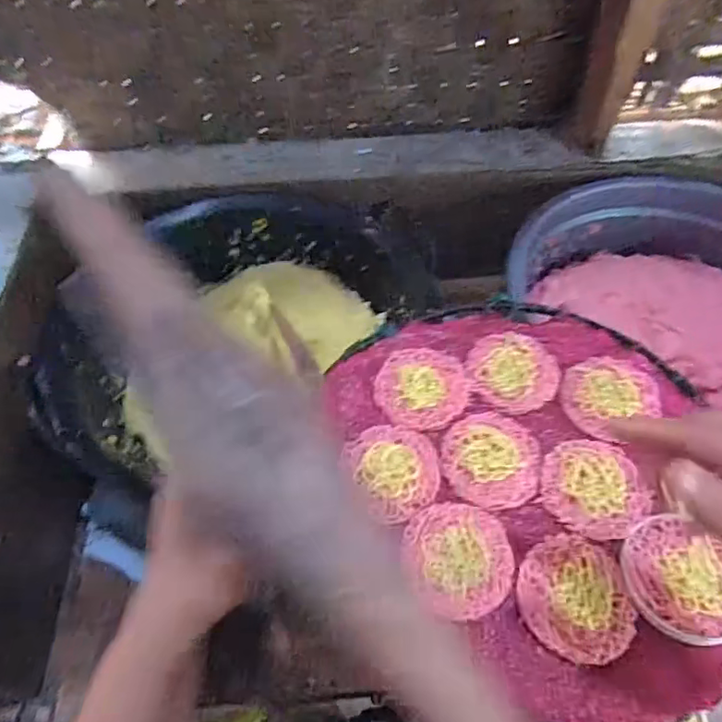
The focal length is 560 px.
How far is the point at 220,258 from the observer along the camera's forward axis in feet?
2.478

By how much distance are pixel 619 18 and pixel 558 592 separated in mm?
699

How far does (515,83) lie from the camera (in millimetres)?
853

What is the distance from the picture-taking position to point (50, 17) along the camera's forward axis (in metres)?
0.753

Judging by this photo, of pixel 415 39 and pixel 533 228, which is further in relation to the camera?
pixel 415 39

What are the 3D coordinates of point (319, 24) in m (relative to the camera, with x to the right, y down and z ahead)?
(-0.055, -0.453, 0.748)

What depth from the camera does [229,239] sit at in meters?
0.746

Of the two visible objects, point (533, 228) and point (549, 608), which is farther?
point (533, 228)

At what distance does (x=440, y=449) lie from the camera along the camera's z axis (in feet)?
1.495

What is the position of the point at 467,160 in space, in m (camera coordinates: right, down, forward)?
(0.176, -0.332, 0.919)

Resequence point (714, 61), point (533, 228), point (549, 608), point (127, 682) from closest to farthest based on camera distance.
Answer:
point (127, 682) → point (549, 608) → point (533, 228) → point (714, 61)

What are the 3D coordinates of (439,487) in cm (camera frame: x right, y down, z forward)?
(6.1, 10.0, 43.7)

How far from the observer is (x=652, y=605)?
1.248 ft

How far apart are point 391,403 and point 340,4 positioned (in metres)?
0.579

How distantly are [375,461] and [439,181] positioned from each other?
619mm

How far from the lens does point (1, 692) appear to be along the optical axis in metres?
0.569

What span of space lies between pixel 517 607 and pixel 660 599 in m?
0.098

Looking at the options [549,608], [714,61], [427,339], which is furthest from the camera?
[714,61]

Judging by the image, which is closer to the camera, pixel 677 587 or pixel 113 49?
pixel 677 587

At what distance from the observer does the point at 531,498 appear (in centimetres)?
43.0

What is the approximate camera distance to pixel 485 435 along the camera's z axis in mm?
456

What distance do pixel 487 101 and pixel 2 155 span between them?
0.772m

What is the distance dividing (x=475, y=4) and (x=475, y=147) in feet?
0.688
